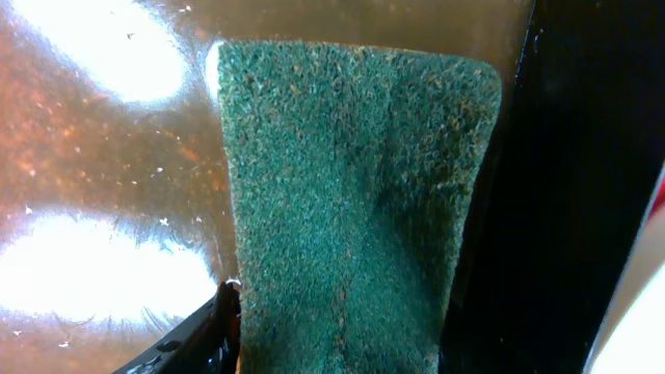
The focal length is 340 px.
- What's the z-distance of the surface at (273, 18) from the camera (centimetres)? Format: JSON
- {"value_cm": 8.1}
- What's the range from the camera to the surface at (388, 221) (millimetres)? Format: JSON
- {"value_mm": 72}
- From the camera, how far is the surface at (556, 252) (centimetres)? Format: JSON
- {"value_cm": 7.7}
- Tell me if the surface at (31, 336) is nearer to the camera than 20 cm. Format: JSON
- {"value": true}
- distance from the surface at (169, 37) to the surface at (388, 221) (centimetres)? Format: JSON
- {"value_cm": 6.7}
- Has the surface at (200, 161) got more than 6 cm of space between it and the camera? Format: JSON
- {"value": true}
